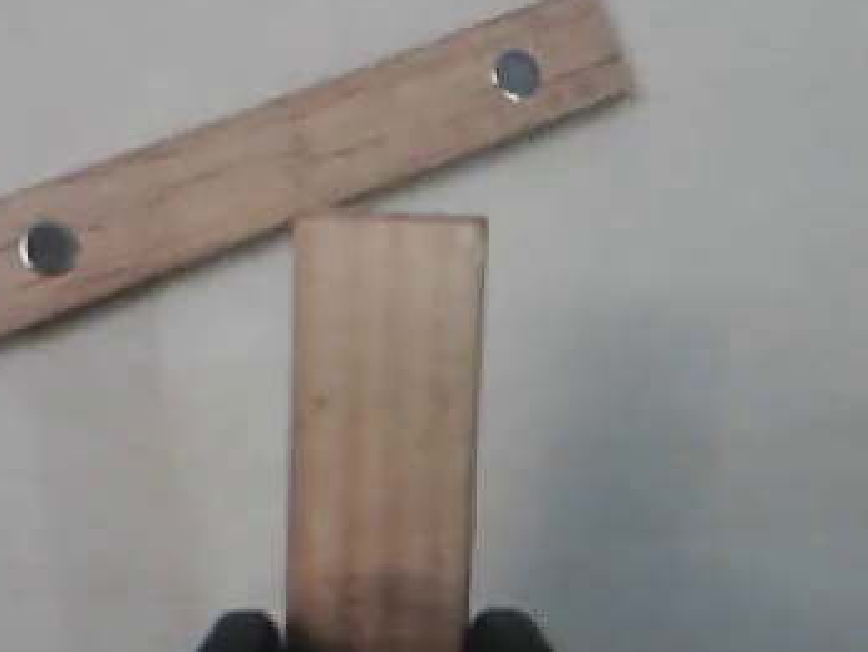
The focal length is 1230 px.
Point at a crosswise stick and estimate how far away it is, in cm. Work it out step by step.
Position in the image: (387, 284)
Edge pixels: (289, 621), (465, 625)
Span in the image = √((465 − 289)² + (625 − 621)²) = 176 px
Real span ≈ 1.5 cm
Distance = focal length × real span / span in the image = 1230 × 1.5 / 176 = 10.5 cm
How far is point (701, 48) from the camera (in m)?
0.215
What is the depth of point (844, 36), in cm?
22.2
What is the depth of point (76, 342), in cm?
18.6
